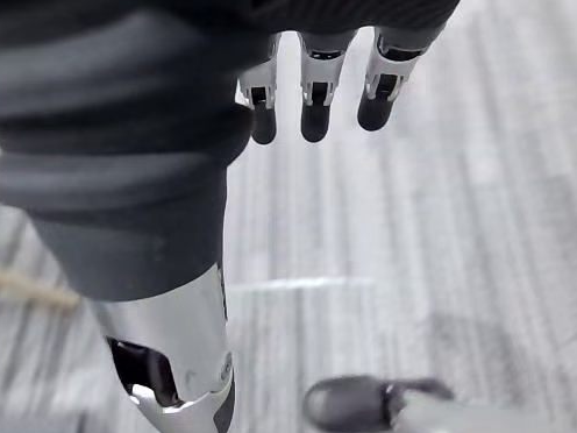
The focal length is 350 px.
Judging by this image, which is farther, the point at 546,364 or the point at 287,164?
the point at 287,164

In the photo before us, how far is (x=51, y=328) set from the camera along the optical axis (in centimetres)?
62.5

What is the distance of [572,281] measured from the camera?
0.537 metres

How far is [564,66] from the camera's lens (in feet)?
2.346

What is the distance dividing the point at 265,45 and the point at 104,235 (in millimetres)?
42

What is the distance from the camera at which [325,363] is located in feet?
1.775

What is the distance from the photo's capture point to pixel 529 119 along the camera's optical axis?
0.674 metres

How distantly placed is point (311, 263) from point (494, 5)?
2.453 feet

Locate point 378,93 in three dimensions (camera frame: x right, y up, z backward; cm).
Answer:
(3.8, 5.2, -15.1)

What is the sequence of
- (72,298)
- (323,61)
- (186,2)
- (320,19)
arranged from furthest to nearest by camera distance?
(72,298)
(323,61)
(320,19)
(186,2)

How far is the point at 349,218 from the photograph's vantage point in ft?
2.105

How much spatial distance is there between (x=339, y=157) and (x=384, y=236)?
18.9 cm

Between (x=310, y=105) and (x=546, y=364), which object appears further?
(x=546, y=364)

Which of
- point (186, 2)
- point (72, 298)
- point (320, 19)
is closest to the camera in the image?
point (186, 2)

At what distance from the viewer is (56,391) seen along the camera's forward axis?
0.574m

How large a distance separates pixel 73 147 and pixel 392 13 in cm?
6.6

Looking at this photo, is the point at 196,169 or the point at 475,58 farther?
the point at 475,58

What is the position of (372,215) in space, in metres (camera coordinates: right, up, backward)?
(0.152, 0.001, -0.638)

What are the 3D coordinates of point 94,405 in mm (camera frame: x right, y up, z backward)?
(-313, -306, -556)

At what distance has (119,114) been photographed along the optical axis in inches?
1.92

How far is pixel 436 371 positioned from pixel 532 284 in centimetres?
20.0

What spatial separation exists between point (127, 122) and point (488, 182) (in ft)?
2.271

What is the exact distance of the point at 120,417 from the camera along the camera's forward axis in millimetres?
544
